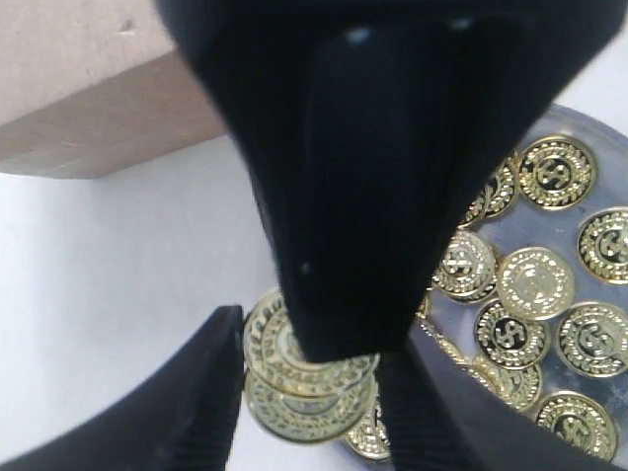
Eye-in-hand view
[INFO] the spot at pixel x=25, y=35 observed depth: 21.4 centimetres
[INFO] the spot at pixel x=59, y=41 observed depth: 20.8 centimetres
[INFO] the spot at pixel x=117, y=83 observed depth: 20.5 centimetres
